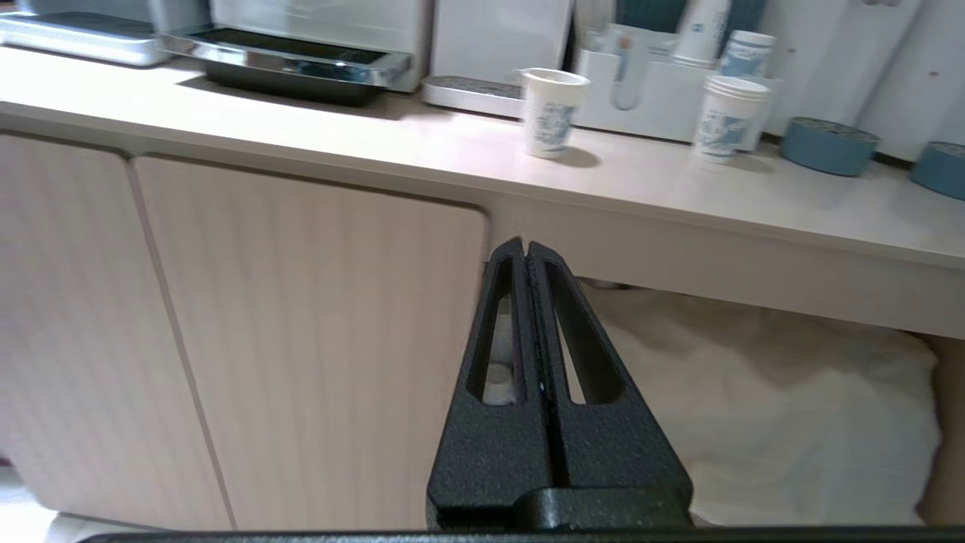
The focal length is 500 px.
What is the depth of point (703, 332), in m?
0.81
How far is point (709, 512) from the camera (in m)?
0.78
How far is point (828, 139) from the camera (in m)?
0.69
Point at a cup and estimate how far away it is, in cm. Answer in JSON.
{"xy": [554, 89], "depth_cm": 54.0}
